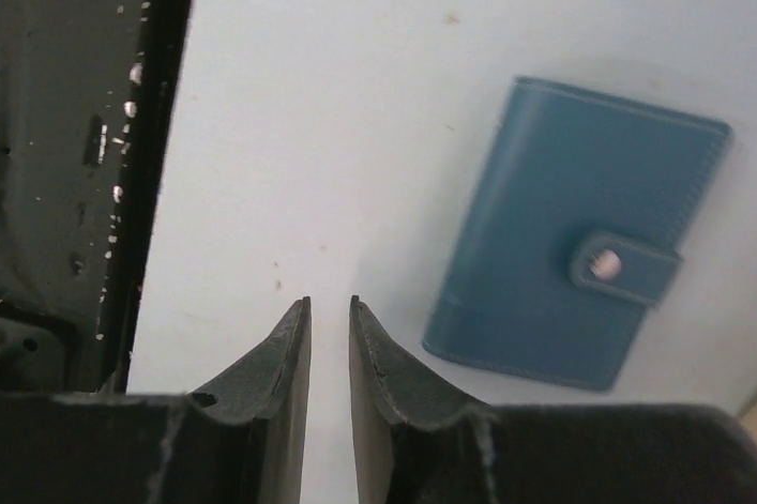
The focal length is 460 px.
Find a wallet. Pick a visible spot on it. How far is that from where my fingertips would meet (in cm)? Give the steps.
Where the fingertips would meet: at (328, 309), depth ≈ 14.9 cm
Wallet: at (599, 170), depth ≈ 15.1 cm
Forward = object depth - fingertip depth = 15.1 - 14.9 = 0.2 cm
Right of the fingertips ≈ 8.9 cm
Down from the fingertips ≈ -4.5 cm
Distance = √(forward² + right² + down²) = √(0.2² + 8.9² + (-4.5)²) = 10.0 cm
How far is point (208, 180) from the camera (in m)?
0.180
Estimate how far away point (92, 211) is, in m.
0.185
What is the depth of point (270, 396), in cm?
7.7
